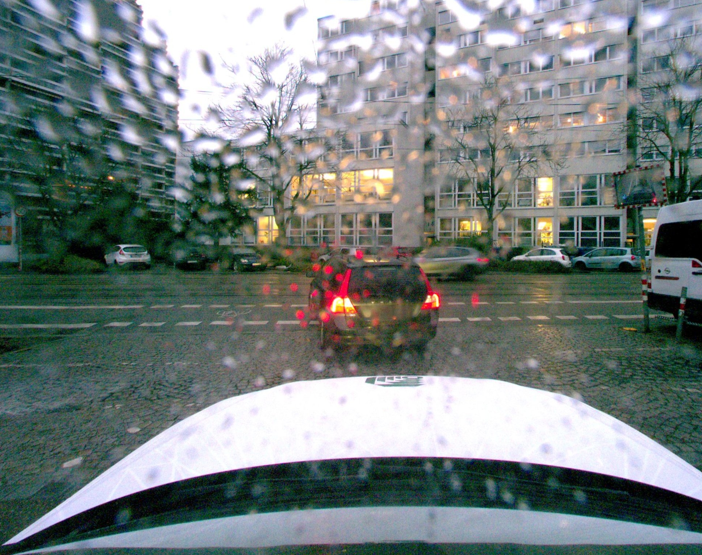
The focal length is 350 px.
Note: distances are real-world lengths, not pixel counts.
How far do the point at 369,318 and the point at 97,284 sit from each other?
13.4 metres

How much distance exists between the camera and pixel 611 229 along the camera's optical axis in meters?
30.2

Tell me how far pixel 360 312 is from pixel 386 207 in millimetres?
24994

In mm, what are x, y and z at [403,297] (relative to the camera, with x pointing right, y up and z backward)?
(802, -282, -5181)

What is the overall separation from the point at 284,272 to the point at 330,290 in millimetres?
15114

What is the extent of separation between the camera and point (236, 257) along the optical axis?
67.5 feet

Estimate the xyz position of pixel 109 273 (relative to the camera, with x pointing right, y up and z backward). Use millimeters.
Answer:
(-12480, 301, -20176)

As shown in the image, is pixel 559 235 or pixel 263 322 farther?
pixel 559 235

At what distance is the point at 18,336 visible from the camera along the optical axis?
7350 millimetres

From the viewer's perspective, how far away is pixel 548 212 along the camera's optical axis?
101ft

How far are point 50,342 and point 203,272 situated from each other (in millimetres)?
13617

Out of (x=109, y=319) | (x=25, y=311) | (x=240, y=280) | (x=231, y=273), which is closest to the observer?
(x=109, y=319)

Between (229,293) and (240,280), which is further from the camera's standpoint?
(240,280)

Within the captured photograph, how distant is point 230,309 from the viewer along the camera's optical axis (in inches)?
365

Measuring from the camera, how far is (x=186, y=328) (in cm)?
772

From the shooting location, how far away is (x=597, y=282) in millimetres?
13578

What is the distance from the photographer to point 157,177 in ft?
228

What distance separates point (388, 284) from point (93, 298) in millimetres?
10123

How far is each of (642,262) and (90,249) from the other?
106ft

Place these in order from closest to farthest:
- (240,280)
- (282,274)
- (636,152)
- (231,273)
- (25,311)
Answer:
(25,311)
(240,280)
(282,274)
(231,273)
(636,152)

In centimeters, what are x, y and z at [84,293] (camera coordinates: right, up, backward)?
(-819, -42, -1214)

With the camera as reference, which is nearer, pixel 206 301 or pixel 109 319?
pixel 109 319

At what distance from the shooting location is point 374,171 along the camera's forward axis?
2948cm
